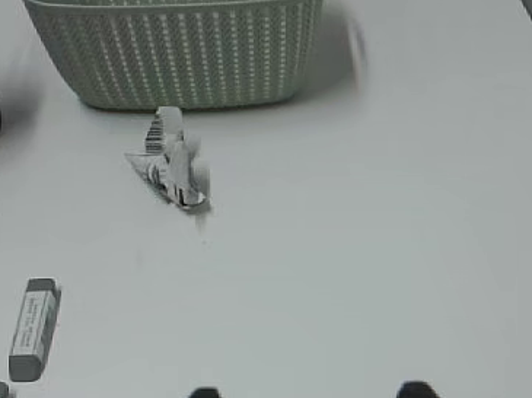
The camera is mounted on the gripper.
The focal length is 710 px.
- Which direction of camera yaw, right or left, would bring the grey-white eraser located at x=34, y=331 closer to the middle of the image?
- Left
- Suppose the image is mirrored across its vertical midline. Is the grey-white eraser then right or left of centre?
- Right
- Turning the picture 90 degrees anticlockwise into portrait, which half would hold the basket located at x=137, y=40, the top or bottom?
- Bottom
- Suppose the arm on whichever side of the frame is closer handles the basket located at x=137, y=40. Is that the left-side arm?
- Yes
